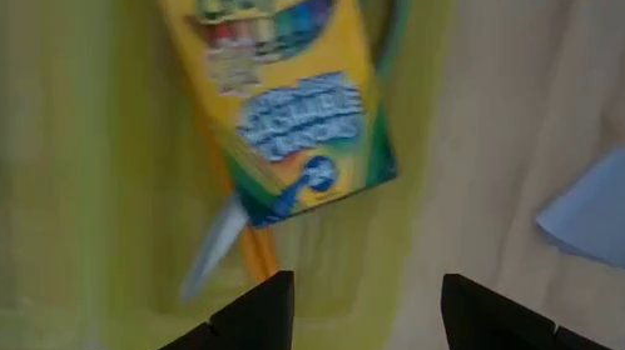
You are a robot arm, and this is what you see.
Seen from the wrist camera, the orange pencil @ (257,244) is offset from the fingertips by 2 in to the left.
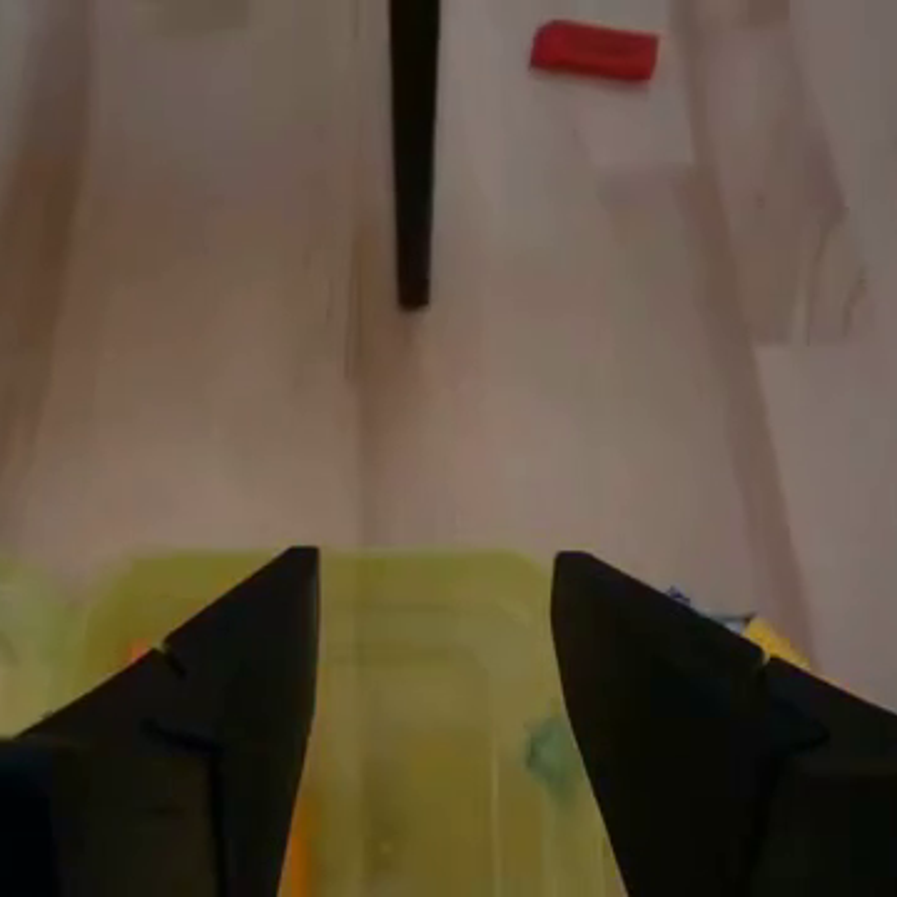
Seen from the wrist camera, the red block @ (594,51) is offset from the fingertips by 3 in to the right.
